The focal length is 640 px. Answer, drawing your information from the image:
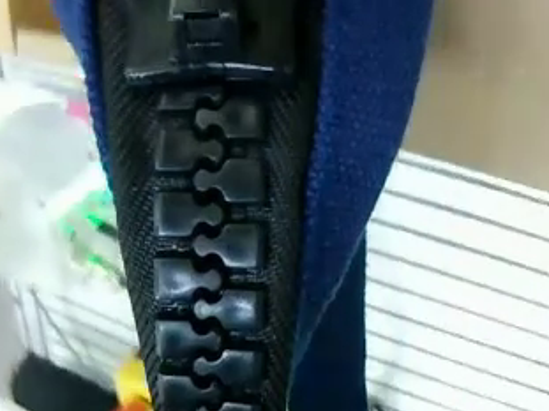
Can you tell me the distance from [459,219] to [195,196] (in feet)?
1.51

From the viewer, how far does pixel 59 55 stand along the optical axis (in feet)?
1.01

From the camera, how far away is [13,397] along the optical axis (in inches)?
31.90

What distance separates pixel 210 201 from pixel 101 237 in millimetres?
565

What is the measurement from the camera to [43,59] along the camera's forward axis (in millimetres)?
311

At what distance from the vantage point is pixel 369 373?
0.62 m

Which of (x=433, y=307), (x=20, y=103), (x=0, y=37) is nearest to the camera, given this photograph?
(x=0, y=37)

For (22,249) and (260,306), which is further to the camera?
(22,249)

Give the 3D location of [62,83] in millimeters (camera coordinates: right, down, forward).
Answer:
(-200, -118, 584)

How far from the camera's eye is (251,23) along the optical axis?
0.255ft

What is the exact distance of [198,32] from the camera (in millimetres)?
75

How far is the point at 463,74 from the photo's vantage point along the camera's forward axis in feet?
1.02

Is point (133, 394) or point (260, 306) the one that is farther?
point (133, 394)

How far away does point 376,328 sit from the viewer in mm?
593

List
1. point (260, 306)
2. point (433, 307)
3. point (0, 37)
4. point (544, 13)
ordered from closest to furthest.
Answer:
point (260, 306) < point (544, 13) < point (0, 37) < point (433, 307)

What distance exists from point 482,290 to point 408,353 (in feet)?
0.35

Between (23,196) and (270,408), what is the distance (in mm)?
514

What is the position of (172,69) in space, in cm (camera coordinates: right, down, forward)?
(-1.2, -1.6, 7.5)

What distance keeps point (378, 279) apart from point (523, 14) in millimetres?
324

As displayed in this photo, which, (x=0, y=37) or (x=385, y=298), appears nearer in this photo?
(x=0, y=37)

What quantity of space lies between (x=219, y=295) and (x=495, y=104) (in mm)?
269

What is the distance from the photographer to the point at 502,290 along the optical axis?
51.9 cm

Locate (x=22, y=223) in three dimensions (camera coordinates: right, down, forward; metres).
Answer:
(-0.226, 0.015, 0.546)
